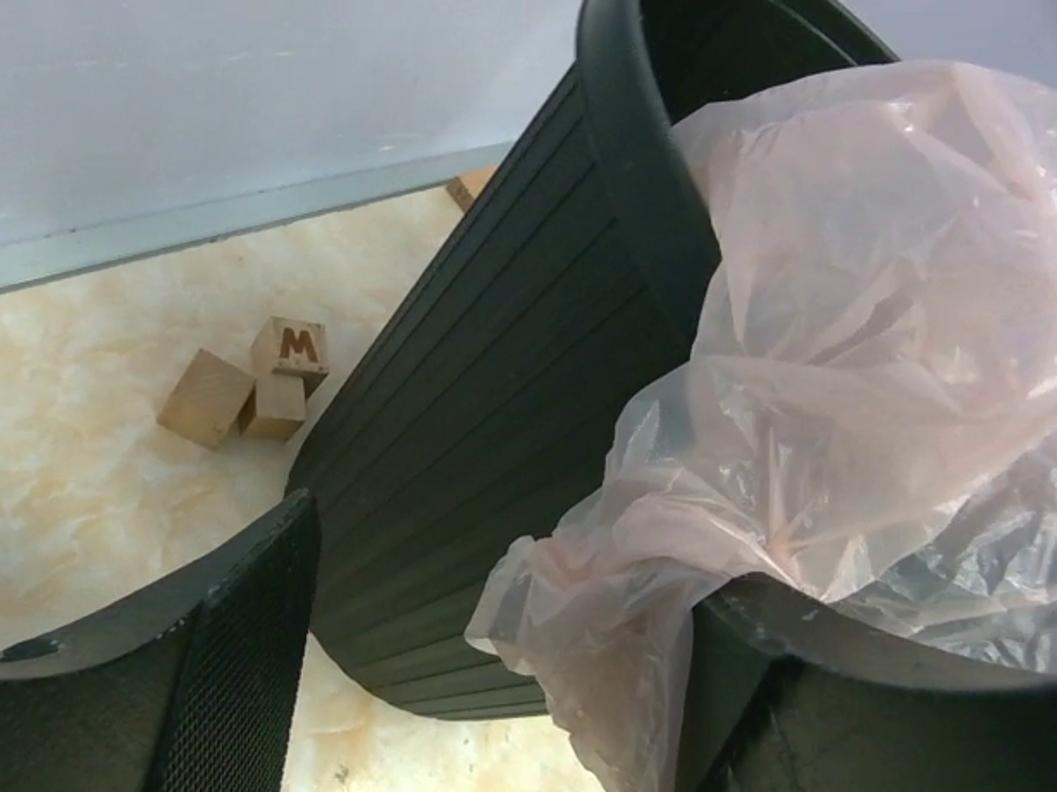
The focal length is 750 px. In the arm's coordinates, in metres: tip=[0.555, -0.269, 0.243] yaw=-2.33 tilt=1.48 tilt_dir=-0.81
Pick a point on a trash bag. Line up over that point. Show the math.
Trash bag: at (913, 185)
Spot straight below the gripper: (202, 715)
Offset right in the picture ~ 0.029 m
Offset up in the picture ~ 0.025 m
Picture right, in the arm's axes = (cos(yaw), sin(yaw)) = (cos(-2.33), sin(-2.33)) = (-0.688, -0.725)
Picture up, in the arm's axes = (-sin(yaw), cos(yaw)) = (0.725, -0.688)
Move = offset right * picture right + offset up * picture up = 0.029 * (-0.688, -0.725) + 0.025 * (0.725, -0.688) = (-0.002, -0.038) m
New position = tip + move = (0.555, -0.269) + (-0.002, -0.038) = (0.553, -0.307) m
Length of the move = sqrt((-0.002)**2 + (-0.038)**2) = 0.038 m
Lined up already (within 0.02 m)? 0.038 >= 0.02, so no
